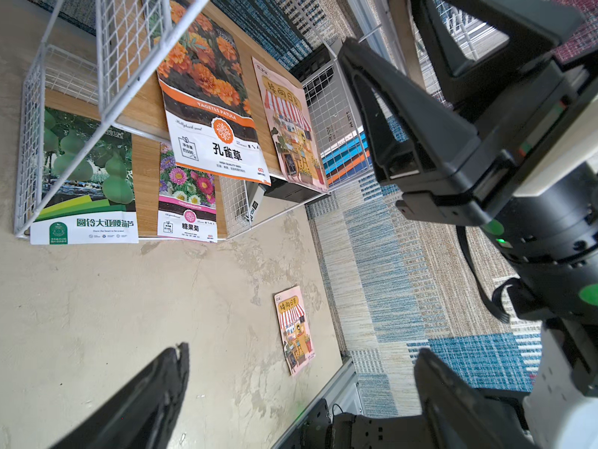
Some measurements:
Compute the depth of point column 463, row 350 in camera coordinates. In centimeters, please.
approx. 65.6 centimeters
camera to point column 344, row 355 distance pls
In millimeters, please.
approx. 812 millimeters
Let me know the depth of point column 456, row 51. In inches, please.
approx. 5.8 inches
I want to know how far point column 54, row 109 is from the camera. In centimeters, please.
approx. 33.0 centimeters
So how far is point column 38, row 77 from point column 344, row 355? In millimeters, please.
approx. 886 millimeters
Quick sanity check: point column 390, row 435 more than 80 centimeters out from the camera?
no
